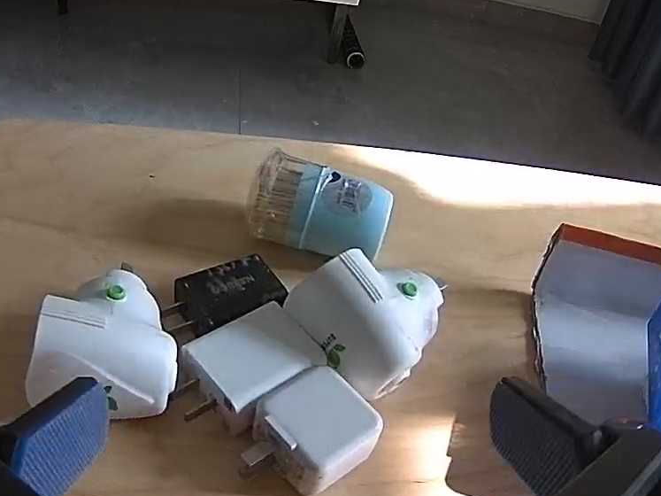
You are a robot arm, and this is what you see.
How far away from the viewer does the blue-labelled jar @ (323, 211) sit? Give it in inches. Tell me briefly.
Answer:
From the viewpoint of this photo, the blue-labelled jar @ (323, 211) is 12.7 inches away.
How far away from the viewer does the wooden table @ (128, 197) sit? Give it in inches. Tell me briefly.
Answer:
From the viewpoint of this photo, the wooden table @ (128, 197) is 14.3 inches away.
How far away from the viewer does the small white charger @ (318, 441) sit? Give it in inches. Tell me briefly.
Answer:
From the viewpoint of this photo, the small white charger @ (318, 441) is 9.4 inches away.
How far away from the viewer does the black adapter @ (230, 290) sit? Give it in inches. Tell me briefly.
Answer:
From the viewpoint of this photo, the black adapter @ (230, 290) is 11.6 inches away.
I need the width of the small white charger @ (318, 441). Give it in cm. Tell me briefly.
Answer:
From the image, the width of the small white charger @ (318, 441) is estimated at 4.3 centimeters.
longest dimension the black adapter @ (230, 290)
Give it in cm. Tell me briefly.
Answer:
The true length of the black adapter @ (230, 290), not its pixel size, is 4.8 centimeters.
